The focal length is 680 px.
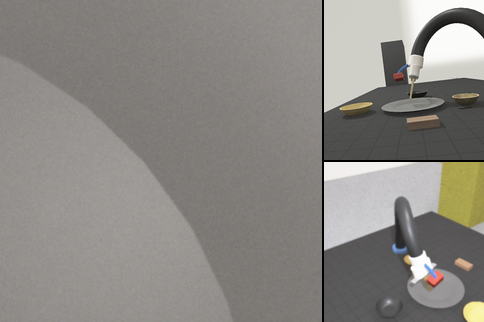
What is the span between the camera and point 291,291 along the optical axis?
10.2 centimetres

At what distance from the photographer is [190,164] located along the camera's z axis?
104mm

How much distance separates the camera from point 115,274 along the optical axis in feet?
0.349

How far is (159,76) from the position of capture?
4.07 inches
